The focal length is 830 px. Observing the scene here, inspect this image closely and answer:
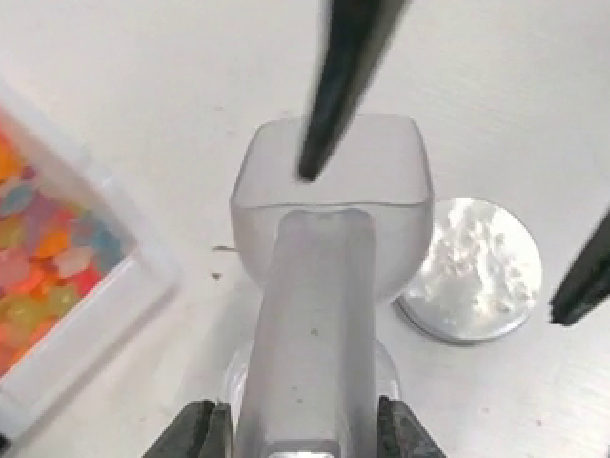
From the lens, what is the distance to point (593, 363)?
1.477 ft

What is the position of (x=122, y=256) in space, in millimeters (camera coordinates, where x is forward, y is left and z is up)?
(432, 94, -15)

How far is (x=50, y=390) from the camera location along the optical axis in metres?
0.400

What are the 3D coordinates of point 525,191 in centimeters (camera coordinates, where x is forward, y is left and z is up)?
(48.4, -12.8, 2.1)

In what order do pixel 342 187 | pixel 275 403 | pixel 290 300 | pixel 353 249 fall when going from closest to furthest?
pixel 275 403 < pixel 290 300 < pixel 353 249 < pixel 342 187

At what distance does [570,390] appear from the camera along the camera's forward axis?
1.458ft

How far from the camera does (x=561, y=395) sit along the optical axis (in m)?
0.443

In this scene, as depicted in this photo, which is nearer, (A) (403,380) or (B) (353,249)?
(B) (353,249)

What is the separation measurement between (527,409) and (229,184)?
0.208 m

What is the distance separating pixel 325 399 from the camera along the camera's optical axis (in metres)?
0.145

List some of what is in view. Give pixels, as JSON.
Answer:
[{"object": "clear plastic scoop", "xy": [328, 329]}]

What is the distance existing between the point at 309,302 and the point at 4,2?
411mm

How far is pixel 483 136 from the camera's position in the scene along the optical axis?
1.628ft

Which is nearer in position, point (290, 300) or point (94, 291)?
point (290, 300)

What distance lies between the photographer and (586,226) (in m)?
0.478

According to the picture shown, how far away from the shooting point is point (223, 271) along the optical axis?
1.509 feet

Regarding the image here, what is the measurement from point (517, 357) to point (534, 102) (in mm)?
158

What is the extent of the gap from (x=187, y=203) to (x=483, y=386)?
0.634 ft
